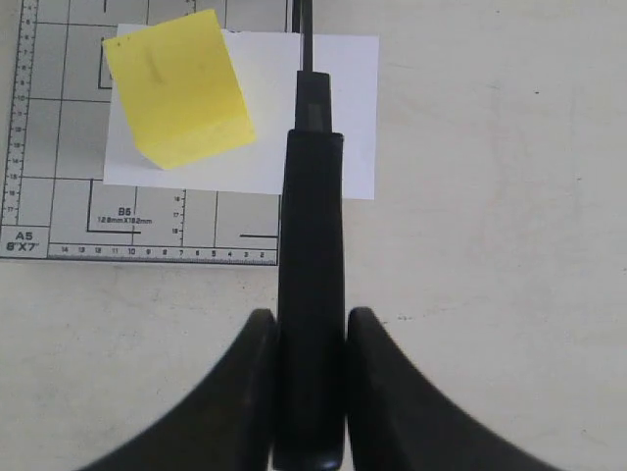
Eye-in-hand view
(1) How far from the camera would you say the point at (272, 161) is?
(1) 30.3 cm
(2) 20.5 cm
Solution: 1
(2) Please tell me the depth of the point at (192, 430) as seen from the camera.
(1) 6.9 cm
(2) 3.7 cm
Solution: 1
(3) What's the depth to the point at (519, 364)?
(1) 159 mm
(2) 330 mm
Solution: 2
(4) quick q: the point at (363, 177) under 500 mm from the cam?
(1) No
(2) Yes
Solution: 2
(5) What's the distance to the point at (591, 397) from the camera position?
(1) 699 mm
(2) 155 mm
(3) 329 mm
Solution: 3
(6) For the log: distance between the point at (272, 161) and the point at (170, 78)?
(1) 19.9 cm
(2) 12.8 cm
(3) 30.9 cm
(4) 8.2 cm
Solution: 4
